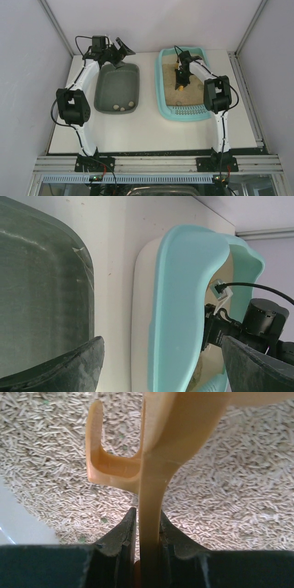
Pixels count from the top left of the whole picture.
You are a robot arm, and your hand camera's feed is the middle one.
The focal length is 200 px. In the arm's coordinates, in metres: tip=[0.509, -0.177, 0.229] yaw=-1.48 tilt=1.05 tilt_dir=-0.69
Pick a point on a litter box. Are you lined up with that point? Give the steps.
Litter box: pixel (184, 310)
Going straight down, the gripper lands at: (48, 310)
Gap right in the picture ≈ 0.150 m
Gap up in the picture ≈ -0.009 m
Picture right, in the arm's axes = (cos(yaw), sin(yaw)) = (cos(-1.48), sin(-1.48)) = (0.091, -0.996)
Picture up, in the arm's axes = (-sin(yaw), cos(yaw)) = (0.996, 0.091)
Move = gap right × picture right + gap up × picture up = 0.150 × (0.091, -0.996) + (-0.009) × (0.996, 0.091) = (0.005, -0.150) m
Goal = tip + move = (0.509, -0.177) + (0.005, -0.150) = (0.514, -0.327) m
Distance to move = √(0.005² + (-0.150)²) = 0.150 m
Lined up (within 0.02 m)? 0.150 ≥ 0.02, so no
